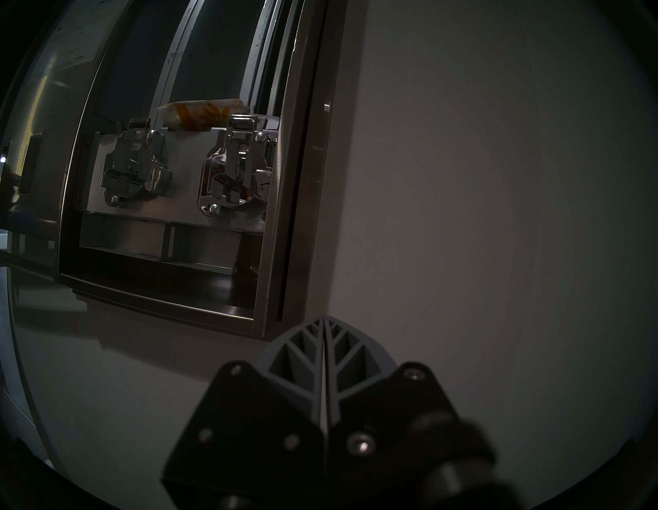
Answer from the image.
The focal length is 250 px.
[INFO] the spot at pixel (460, 277) z distance from camera: 25.8 centimetres.
[INFO] point-to-point distance the spot at pixel (460, 277)–the spot at pixel (522, 422): 21.6 centimetres.
[INFO] Euclidean distance the spot at pixel (180, 383) to the spot at pixel (556, 352): 46.8 centimetres.
[INFO] distance camera to the spot at pixel (180, 383): 28.8 centimetres.
[INFO] estimated depth of the spot at pixel (169, 337): 28.8 centimetres.
[INFO] camera-to-spot at pixel (556, 352) distance: 25.0 centimetres.
